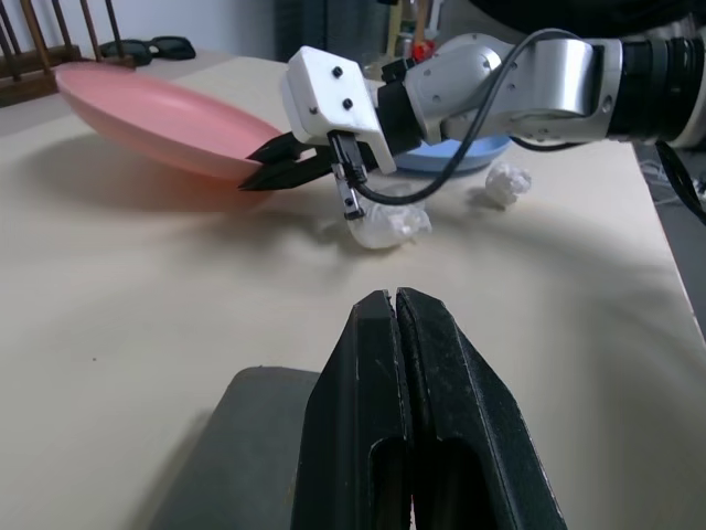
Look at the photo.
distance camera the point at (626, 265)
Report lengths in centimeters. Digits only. 32
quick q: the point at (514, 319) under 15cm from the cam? nope
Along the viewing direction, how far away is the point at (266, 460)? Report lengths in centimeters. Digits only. 15
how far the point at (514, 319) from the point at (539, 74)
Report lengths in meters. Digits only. 0.15
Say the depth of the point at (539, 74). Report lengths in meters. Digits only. 0.26
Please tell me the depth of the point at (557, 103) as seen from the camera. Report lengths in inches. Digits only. 10
